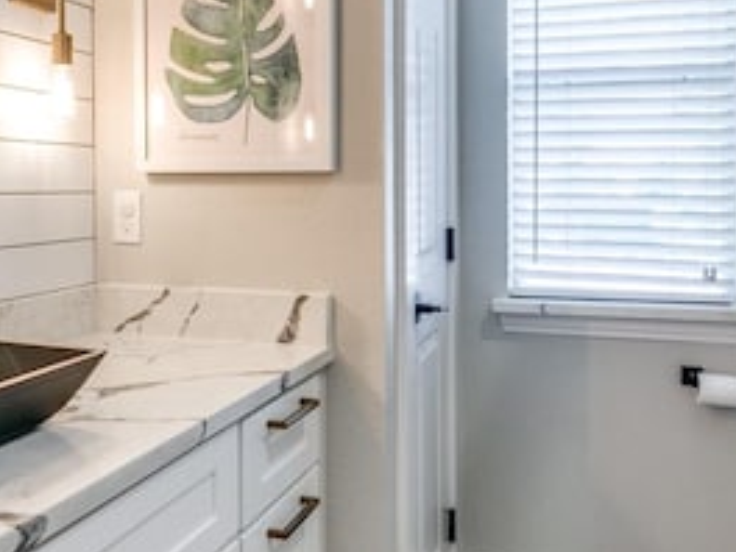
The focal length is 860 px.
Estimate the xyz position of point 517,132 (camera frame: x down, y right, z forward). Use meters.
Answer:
(-0.43, 0.43, 2.54)

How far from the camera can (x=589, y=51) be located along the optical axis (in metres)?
2.46

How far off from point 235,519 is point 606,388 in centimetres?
143

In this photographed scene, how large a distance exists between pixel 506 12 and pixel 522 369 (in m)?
1.04

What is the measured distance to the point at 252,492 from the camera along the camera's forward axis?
1.47m

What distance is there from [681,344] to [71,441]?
1822 millimetres

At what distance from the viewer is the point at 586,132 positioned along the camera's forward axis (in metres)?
2.49

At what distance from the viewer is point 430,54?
7.28ft

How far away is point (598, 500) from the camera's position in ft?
8.46

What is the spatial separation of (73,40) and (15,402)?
103 cm

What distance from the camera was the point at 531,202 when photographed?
8.35ft

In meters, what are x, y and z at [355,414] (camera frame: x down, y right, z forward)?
(0.28, -0.03, 1.84)

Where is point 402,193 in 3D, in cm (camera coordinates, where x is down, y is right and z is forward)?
(-18, 7, 185)

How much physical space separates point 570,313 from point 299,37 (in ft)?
3.92

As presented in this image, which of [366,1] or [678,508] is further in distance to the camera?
[678,508]

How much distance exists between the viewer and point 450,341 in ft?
8.37

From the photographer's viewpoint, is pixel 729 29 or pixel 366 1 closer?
pixel 366 1

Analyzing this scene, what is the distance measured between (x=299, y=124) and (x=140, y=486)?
0.88m

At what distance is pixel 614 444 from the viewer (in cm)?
255

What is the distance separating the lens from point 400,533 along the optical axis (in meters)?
1.88

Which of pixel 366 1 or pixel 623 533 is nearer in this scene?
pixel 366 1
